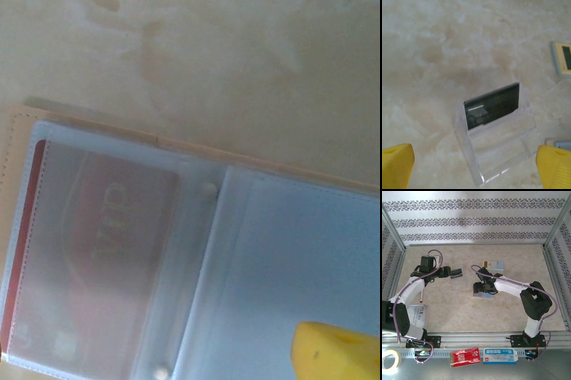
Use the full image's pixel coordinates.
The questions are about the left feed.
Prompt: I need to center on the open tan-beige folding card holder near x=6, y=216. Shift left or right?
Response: Left.

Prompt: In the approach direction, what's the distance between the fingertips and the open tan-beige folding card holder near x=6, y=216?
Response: 2.3in.

